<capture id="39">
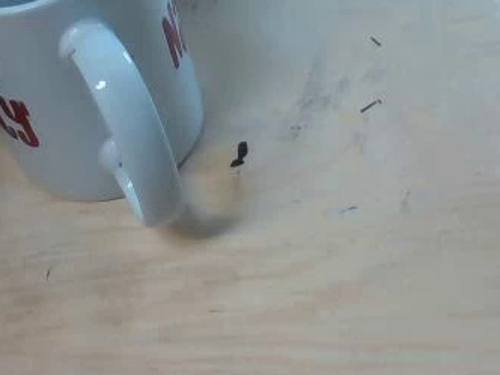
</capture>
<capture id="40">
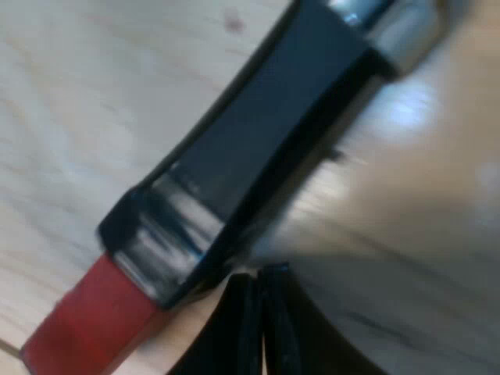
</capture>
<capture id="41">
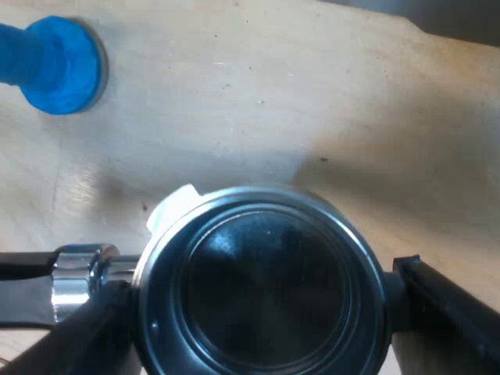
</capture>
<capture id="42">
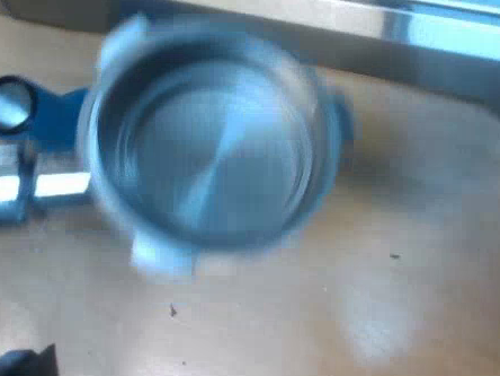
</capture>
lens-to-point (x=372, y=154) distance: 29.9 centimetres
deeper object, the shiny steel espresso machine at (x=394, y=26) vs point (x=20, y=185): The shiny steel espresso machine at (x=394, y=26)
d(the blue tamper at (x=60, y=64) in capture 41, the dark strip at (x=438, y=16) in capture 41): 18.0 centimetres
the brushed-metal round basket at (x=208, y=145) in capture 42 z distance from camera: 18.2 centimetres
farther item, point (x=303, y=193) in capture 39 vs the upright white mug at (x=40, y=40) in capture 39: Point (x=303, y=193) in capture 39
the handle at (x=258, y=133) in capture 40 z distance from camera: 9.4 centimetres
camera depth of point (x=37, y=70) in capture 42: 34.7 centimetres
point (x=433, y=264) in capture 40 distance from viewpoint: 10.7 centimetres
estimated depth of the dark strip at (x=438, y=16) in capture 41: 21.5 centimetres
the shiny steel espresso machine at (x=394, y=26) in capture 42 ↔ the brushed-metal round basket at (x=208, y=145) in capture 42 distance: 10.4 centimetres
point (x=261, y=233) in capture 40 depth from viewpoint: 12.0 centimetres
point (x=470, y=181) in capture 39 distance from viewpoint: 33.8 centimetres
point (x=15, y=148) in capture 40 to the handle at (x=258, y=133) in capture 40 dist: 8.9 centimetres
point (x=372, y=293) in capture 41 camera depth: 10.5 centimetres
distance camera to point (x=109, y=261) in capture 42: 32.2 centimetres
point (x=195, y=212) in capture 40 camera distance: 10.1 centimetres
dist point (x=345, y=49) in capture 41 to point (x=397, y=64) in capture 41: 2.6 centimetres
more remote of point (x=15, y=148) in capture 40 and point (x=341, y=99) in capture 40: Point (x=15, y=148) in capture 40
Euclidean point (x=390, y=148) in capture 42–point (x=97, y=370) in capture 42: 16.5 centimetres
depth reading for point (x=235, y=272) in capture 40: 12.6 centimetres
